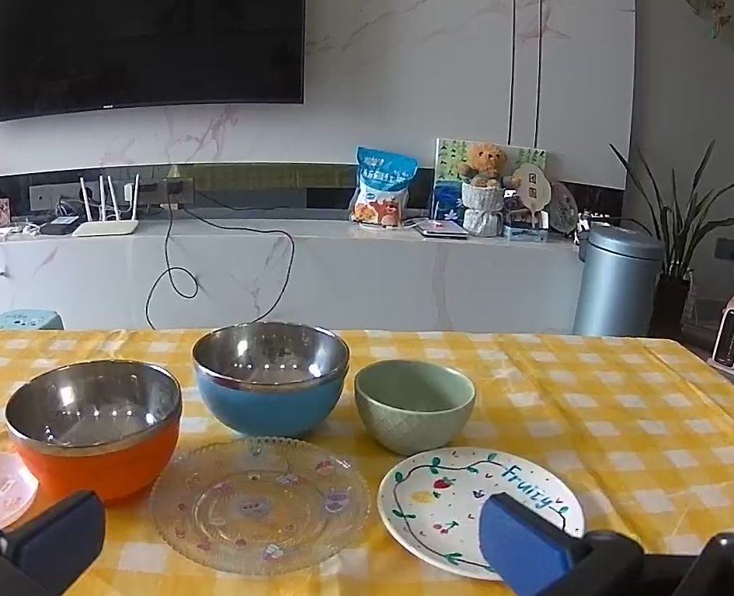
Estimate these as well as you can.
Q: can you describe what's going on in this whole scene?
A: a table with a yellow and white checked cloth is set with a few bowls and plates, and the dark jaws of a gripper show at the bottom. behind it there's a low white cabinet with a router, a blue and white bag and a teddy bear on top, and a tv on the wall above. a bin and a leafy plant stand off to the right.
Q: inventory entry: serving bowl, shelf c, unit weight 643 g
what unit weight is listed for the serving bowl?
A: 643 g
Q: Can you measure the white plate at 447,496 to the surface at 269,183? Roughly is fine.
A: 1.60 meters.
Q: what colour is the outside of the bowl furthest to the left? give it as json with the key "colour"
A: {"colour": "orange"}
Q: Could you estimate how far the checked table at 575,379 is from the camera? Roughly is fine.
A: 0.61 meters.
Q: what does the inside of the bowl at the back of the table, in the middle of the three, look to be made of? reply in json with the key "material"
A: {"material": "metal"}
